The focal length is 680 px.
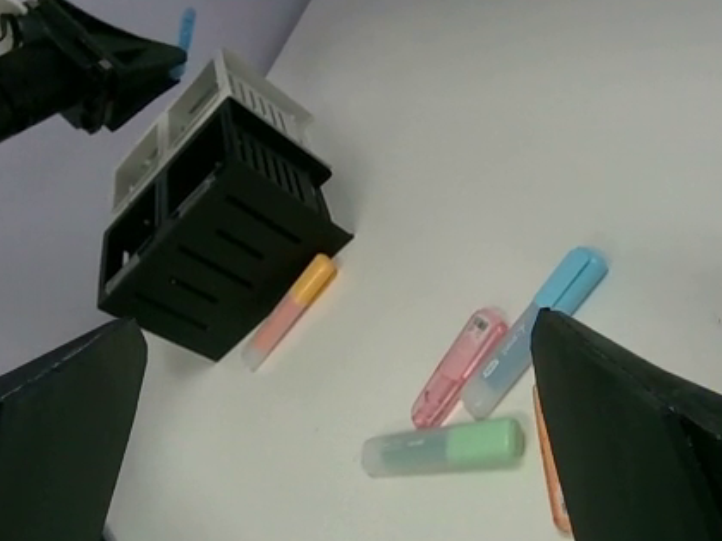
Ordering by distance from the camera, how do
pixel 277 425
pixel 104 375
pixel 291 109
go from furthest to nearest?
pixel 291 109 → pixel 277 425 → pixel 104 375

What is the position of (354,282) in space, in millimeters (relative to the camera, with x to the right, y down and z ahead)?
(-5, 9, 553)

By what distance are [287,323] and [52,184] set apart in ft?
1.27

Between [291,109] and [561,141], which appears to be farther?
[291,109]

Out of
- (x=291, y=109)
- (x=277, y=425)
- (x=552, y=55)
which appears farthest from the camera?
(x=291, y=109)

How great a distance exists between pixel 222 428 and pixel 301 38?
514 millimetres

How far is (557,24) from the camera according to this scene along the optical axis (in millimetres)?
517

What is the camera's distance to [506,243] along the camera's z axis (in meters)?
0.45

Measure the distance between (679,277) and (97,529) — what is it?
0.32 metres

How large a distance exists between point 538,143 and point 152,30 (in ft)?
1.79

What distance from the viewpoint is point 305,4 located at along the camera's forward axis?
2.980 ft

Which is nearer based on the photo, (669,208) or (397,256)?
(669,208)

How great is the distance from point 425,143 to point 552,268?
0.20 meters

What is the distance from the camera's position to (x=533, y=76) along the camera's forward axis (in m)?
0.51

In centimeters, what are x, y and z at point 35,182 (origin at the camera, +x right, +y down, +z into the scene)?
(-37.5, -10.1, 77.5)

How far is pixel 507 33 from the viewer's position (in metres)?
0.56

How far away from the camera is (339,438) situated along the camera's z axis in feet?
1.59

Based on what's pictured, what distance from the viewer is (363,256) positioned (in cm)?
55.9

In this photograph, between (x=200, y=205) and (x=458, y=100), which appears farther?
(x=458, y=100)

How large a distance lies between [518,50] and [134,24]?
0.49 meters

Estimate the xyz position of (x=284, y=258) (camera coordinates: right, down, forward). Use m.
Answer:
(-0.064, -0.010, 0.576)

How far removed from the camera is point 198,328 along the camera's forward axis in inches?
23.52

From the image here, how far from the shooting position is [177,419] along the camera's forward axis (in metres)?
0.65
